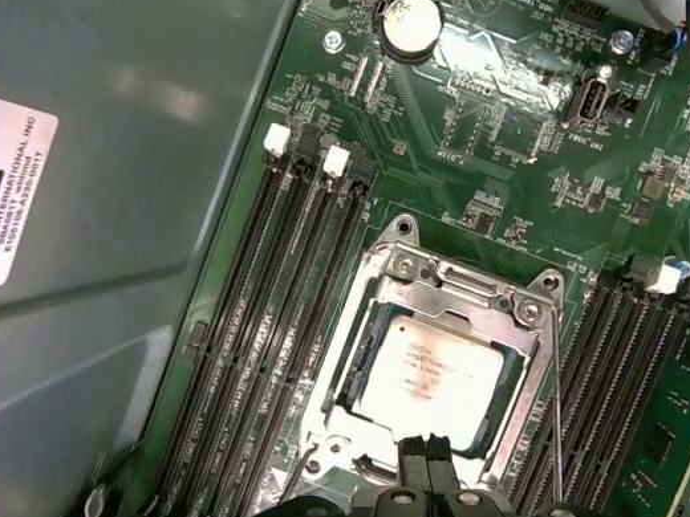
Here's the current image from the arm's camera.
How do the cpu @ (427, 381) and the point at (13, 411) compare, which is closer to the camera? point at (13, 411)
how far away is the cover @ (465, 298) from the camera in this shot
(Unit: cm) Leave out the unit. 18.1
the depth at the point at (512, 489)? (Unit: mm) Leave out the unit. 191
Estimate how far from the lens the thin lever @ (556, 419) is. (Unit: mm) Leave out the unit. 185
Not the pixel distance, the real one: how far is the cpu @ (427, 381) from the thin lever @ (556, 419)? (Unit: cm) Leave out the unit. 4.9
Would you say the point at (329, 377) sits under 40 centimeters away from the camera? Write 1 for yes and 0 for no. 1
